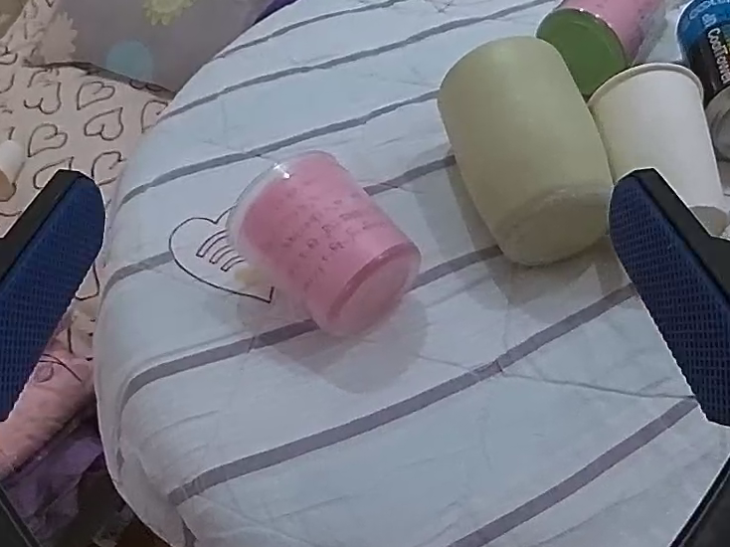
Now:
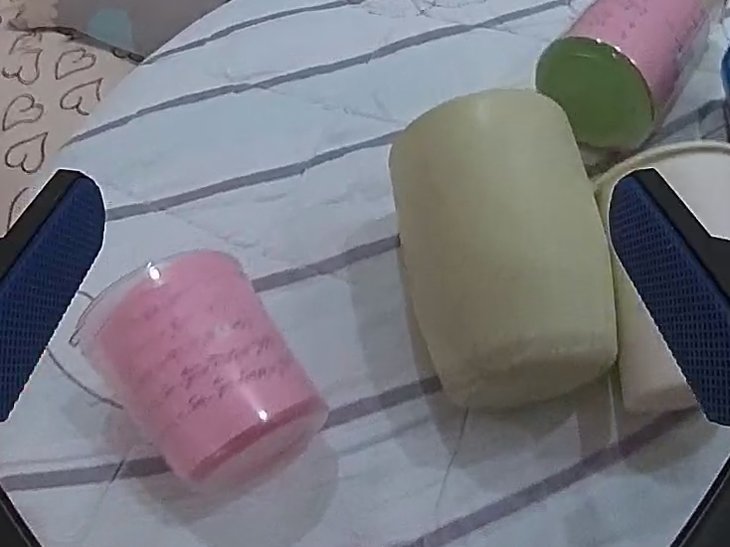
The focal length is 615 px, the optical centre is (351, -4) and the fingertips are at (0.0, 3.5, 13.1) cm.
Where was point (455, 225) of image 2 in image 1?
[493, 122]
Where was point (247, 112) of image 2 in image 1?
[313, 85]
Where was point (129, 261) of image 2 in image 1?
[252, 176]
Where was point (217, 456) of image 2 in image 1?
[348, 289]
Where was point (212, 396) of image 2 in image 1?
[345, 241]
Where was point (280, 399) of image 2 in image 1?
[390, 241]
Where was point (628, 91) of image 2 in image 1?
[607, 48]
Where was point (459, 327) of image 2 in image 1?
[502, 188]
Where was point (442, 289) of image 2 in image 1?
[489, 166]
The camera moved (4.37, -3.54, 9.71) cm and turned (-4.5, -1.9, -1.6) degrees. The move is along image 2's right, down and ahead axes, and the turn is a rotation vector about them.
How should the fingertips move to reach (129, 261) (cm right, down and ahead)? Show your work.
Same point in image 1: (252, 176)
Lens distortion: too large to triangulate
Estimated depth ≈ 24.6 cm
Right of the camera ≈ -10.0 cm
Down from the camera ≈ 11.9 cm
From the fingertips = (right, down, depth) − fingertips = (-10.0, 11.9, 24.6) − (0.0, 3.5, 13.1) = (-10.0, 8.4, 11.5) cm
Is that point where the fingertips would close? no
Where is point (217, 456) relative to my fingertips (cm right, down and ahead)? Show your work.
Same point in image 1: (348, 289)
Lens distortion: too large to triangulate
Estimated depth ≈ 13.7 cm
Right of the camera ≈ -3.9 cm
Down from the camera ≈ 13.3 cm
From the fingertips = (right, down, depth) − fingertips = (-3.9, 13.3, 13.7) − (0.0, 3.5, 13.1) = (-3.9, 9.8, 0.6) cm
Is that point where the fingertips would close? no
